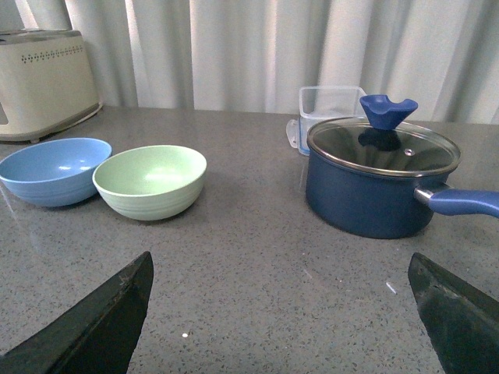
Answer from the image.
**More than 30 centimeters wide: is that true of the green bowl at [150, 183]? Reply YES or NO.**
NO.

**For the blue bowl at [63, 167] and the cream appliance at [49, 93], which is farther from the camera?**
The cream appliance.

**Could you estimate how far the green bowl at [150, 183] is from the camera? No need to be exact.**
Approximately 44 centimeters.

